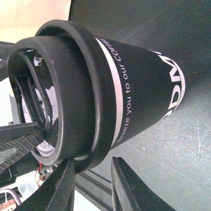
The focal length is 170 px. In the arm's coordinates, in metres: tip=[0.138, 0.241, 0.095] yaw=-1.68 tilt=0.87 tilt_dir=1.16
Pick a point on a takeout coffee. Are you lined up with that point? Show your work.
Takeout coffee: pixel (139, 96)
Spot straight below the gripper: (173, 126)
Error right in the picture ≈ 0.015 m (measured parallel to the ground, though from here the point appears left of the landing spot)
Error up in the picture ≈ 0.038 m
Picture right, in the arm's axes = (cos(yaw), sin(yaw)) = (cos(-1.68), sin(-1.68)) = (-0.109, -0.994)
Picture up, in the arm's axes = (-sin(yaw), cos(yaw)) = (0.994, -0.109)
Move = error right · picture right + error up · picture up = 0.015 · (-0.109, -0.994) + 0.038 · (0.994, -0.109) = (0.036, -0.019) m
Goal = tip + move = (0.138, 0.241) + (0.036, -0.019) = (0.174, 0.222) m
Length of the move = √(0.036² + (-0.019)²) = 0.041 m
Lined up (within 0.02 m)? 0.041 ≥ 0.02, so no
